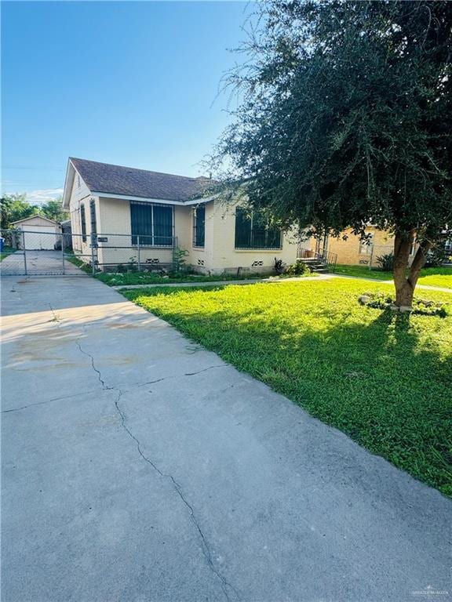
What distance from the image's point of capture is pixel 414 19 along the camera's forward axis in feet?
13.2

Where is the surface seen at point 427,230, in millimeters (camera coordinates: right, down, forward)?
(3457, -1220, 5145)

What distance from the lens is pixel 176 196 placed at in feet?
43.0

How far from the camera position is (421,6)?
384cm

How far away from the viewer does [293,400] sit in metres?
3.08

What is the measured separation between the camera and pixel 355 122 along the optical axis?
3.93 m

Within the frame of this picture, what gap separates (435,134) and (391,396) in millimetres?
3728

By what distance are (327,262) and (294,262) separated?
433 cm

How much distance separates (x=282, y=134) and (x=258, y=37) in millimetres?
1645

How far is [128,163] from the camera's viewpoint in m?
16.0

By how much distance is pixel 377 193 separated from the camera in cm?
426

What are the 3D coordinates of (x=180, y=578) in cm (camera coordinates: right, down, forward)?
(-22, 131, 141)

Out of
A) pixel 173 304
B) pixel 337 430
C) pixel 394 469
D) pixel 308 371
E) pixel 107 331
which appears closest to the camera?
pixel 394 469

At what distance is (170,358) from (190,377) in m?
0.65

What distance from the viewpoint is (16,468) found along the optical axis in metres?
2.08

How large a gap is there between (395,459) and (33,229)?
3555 centimetres

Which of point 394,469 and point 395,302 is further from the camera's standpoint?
point 395,302

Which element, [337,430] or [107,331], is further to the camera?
[107,331]

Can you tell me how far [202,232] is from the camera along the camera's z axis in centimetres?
1307

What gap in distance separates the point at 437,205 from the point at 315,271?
11.2 meters

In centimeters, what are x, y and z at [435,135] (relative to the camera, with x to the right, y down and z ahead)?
(271, -213, 387)

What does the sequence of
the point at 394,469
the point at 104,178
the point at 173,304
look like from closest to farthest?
the point at 394,469, the point at 173,304, the point at 104,178
